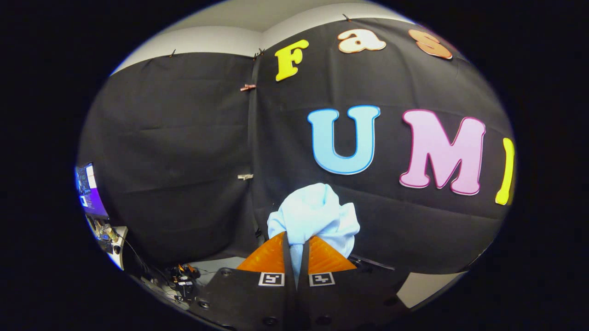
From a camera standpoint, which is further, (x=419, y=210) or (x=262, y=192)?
(x=262, y=192)

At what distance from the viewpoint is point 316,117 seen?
2.212 feet

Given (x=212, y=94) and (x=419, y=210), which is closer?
(x=419, y=210)

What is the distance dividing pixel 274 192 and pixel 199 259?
1.01 meters

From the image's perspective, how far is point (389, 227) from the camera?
1.724 feet

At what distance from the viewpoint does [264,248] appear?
10.4 cm

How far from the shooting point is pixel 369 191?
0.58 m

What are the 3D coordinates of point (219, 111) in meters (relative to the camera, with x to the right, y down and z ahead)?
(-0.524, -0.462, 0.825)

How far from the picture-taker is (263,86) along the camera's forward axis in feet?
2.88

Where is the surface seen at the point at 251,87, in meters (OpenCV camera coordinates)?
(-0.346, -0.720, 0.920)

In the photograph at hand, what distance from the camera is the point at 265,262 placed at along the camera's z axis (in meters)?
0.08

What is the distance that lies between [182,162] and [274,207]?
0.72 metres

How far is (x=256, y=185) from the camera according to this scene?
1.07 m

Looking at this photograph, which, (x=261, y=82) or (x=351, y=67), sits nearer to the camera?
(x=351, y=67)

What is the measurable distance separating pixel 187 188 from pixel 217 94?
0.75m

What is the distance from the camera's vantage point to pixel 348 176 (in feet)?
2.07

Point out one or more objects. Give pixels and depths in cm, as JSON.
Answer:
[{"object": "black booth wall", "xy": [184, 151], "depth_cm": 72.0}, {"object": "square markers", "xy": [271, 278], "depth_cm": 6.2}]

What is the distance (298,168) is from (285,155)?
0.400 ft
